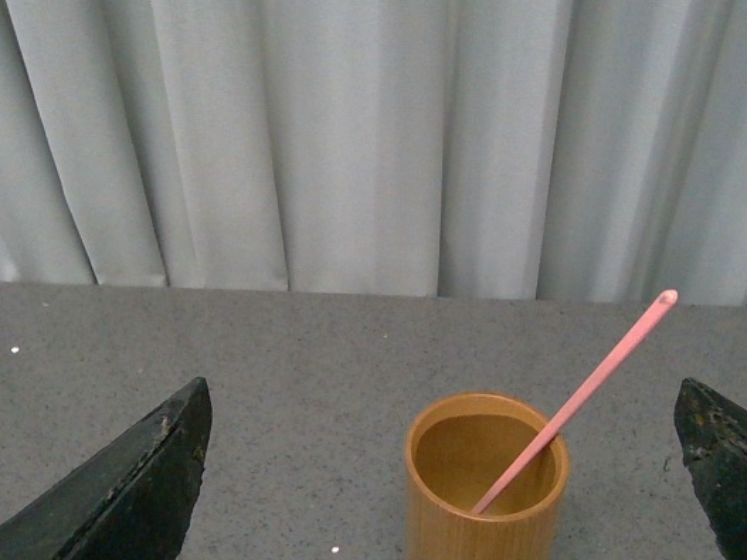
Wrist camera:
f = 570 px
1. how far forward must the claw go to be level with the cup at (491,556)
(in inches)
3.5 inches
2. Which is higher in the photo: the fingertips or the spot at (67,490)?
the fingertips
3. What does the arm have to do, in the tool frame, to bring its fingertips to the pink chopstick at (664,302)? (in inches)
right: 4.5 inches / down: 2.7 inches / forward: 5.2 inches
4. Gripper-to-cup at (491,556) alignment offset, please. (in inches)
right: 1.7 inches / down: 7.3 inches
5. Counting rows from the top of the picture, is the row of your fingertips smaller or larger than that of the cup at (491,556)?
smaller
